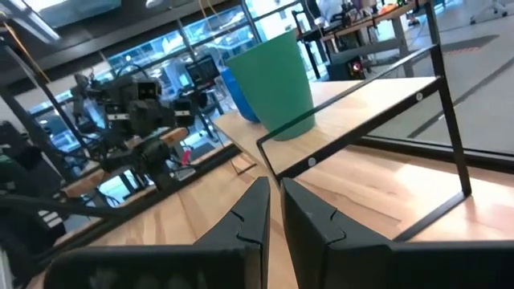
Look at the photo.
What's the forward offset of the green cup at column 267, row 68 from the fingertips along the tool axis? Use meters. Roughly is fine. 0.16 meters
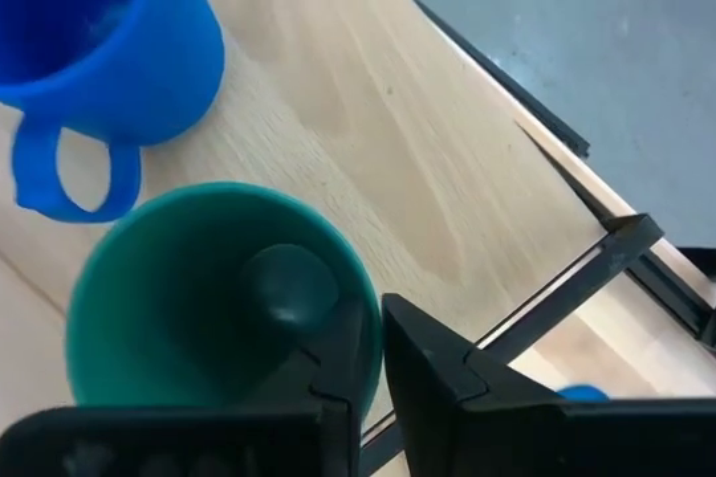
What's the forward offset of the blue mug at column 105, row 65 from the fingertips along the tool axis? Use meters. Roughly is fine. 0.02 meters
